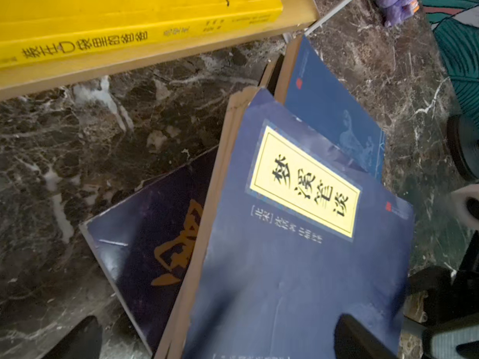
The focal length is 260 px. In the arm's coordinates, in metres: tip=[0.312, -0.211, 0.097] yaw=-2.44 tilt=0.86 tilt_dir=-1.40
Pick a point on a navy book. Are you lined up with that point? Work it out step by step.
Navy book: pixel (307, 253)
Going straight down, the gripper lands at: (206, 323)
Gap right in the picture: about 0.062 m
Gap up in the picture: about 0.024 m
Picture right, in the arm's axes = (cos(yaw), sin(yaw)) = (cos(-2.44), sin(-2.44)) = (-0.764, -0.645)
Picture up, in the arm's axes = (-sin(yaw), cos(yaw)) = (0.645, -0.764)
Move = gap right * picture right + gap up * picture up = 0.062 * (-0.764, -0.645) + 0.024 * (0.645, -0.764) = (-0.032, -0.058) m
Target = tip + move = (0.312, -0.211) + (-0.032, -0.058) = (0.280, -0.269) m
Distance to move = sqrt((-0.032)^2 + (-0.058)^2) = 0.066 m
Lined up (within 0.02 m)? 0.066 >= 0.02, so no
